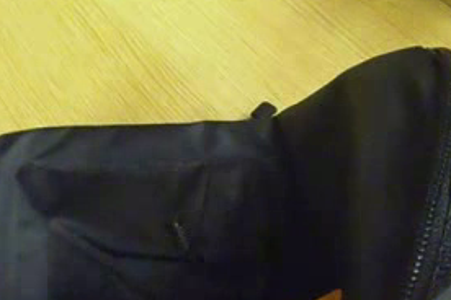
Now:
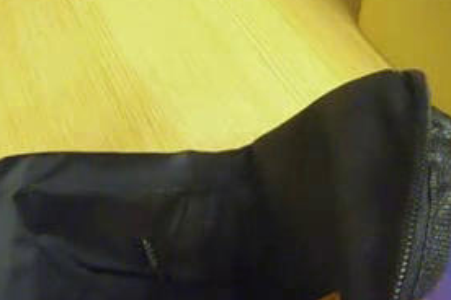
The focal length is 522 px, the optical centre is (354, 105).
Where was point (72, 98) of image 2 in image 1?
[54, 49]
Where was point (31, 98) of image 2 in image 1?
[10, 60]
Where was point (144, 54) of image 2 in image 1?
out of view
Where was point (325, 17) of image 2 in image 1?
out of view
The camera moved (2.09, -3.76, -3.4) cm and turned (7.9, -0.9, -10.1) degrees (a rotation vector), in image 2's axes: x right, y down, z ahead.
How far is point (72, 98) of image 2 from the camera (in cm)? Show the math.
Match in image 1: (54, 49)
Lens distortion: too large to triangulate
Estimated depth ~ 44.7 cm
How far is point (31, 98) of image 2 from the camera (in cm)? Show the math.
Match in image 1: (10, 60)
Lens distortion: too large to triangulate
Estimated depth ~ 44.0 cm
